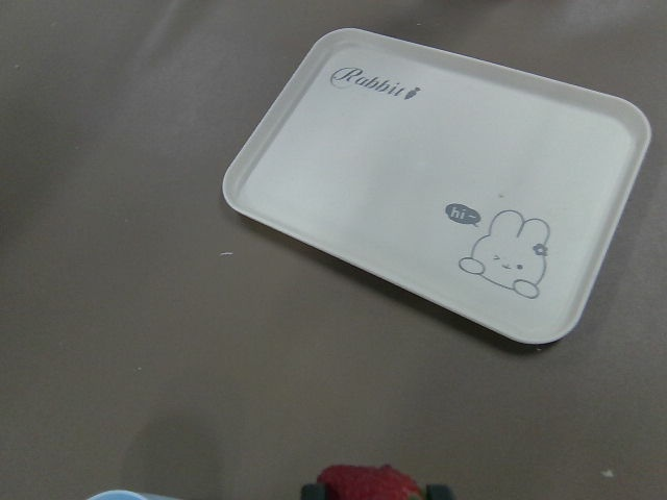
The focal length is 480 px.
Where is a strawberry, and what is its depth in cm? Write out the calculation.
Position in the image: (348, 481)
Endpoints: (318, 482), (414, 482)
Size in the image = 414 − 318 = 96 px
Physical size ≈ 3.0 cm
Depth = focal length × physical size ÷ size in the image = 480 × 3.0 ÷ 96 = 15.0 cm
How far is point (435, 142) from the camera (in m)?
0.417
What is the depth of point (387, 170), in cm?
41.5
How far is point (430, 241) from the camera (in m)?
0.380
